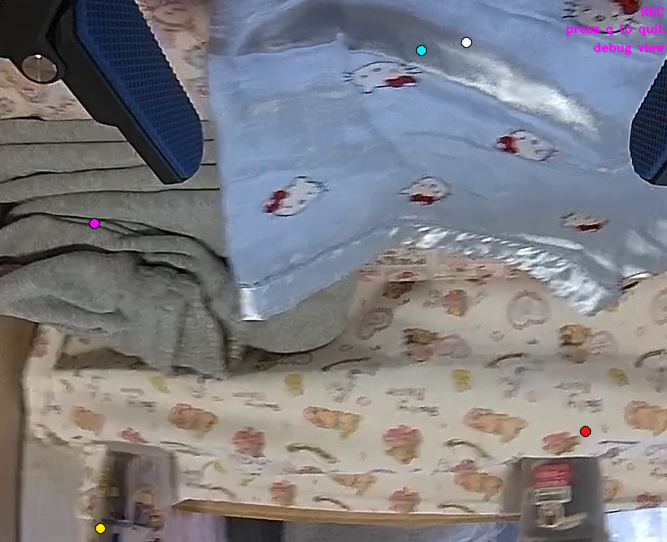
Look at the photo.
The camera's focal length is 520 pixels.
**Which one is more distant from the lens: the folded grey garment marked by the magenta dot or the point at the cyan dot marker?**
Out of the folded grey garment marked by the magenta dot and the point at the cyan dot marker, the one further from the camera is the folded grey garment marked by the magenta dot.

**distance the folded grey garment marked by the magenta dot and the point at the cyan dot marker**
The real-world distance between the folded grey garment marked by the magenta dot and the point at the cyan dot marker is approximately 210 mm.

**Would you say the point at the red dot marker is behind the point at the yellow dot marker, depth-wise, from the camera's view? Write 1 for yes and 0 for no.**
0

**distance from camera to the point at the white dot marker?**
The range from the camera to the point at the white dot marker is 195 mm.

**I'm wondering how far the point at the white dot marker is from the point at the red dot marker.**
The distance of the point at the red dot marker from the point at the white dot marker is about 306 mm.

